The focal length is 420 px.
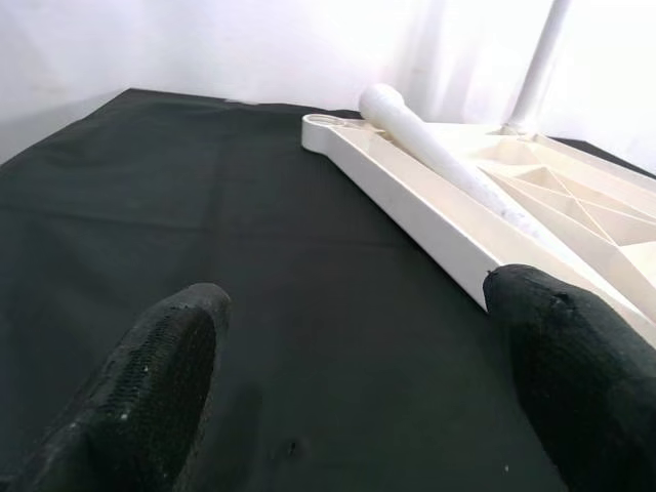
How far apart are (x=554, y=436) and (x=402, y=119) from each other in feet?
1.109

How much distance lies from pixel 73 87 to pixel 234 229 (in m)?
0.497

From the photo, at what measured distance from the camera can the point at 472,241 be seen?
237 millimetres

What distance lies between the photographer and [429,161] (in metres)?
0.335

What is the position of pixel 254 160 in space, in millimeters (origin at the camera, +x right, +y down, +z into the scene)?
(-77, -86, 422)

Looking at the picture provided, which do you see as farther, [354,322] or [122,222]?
[122,222]

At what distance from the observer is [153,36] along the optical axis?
0.589 meters

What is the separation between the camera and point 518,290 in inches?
3.37

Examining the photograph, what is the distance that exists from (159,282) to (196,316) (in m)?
0.176

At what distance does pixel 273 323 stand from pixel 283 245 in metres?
0.078

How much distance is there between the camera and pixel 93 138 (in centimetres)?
42.0

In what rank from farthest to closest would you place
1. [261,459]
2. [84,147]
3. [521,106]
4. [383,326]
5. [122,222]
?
[521,106] → [84,147] → [122,222] → [383,326] → [261,459]

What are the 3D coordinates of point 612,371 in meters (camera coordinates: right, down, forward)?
(0.042, 0.019, 0.061)

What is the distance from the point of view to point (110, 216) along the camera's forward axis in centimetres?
29.6

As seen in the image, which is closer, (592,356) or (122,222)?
(592,356)

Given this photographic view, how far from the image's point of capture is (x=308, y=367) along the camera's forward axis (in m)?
0.202

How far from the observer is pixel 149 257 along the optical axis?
0.851 ft

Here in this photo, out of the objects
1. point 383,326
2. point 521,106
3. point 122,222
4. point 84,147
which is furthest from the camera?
point 521,106

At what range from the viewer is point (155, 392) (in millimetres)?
63

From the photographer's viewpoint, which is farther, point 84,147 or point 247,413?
point 84,147

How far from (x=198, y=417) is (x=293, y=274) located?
18.5 cm

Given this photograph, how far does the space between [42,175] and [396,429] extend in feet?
1.091

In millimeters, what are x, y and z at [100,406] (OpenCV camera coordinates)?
(-32, 22, 57)
